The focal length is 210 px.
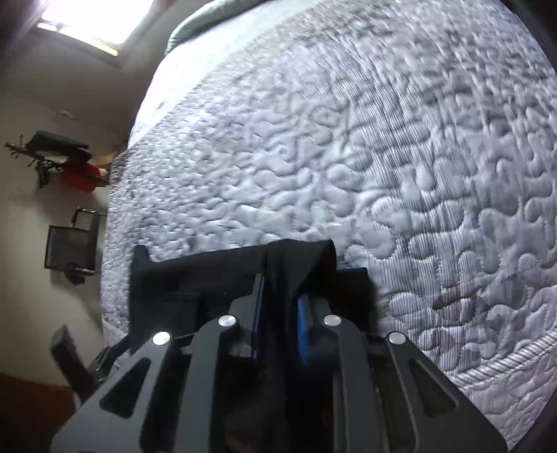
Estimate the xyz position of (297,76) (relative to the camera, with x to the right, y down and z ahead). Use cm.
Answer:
(2.1, -19.1, 21.5)

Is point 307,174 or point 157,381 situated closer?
point 157,381

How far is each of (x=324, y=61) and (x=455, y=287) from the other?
26.8cm

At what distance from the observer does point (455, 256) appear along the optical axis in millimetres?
102

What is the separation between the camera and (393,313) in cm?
12.2

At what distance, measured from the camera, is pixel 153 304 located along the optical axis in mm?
210

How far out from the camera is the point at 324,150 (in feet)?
0.568

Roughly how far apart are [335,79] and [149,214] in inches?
14.91

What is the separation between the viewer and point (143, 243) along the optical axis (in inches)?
13.79

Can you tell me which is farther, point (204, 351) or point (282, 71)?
point (282, 71)

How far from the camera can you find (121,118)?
1697mm

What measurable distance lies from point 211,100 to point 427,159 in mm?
385

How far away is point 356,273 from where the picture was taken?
13.3cm

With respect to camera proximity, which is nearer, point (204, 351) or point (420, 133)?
point (204, 351)

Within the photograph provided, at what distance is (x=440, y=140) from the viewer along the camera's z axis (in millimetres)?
115

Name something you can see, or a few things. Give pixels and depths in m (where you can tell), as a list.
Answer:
- pants (296, 254): 0.126 m
- black chair (70, 244)

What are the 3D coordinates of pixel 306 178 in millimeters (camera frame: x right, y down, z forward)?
(23, -45, 179)

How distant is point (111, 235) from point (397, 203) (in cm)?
75.7
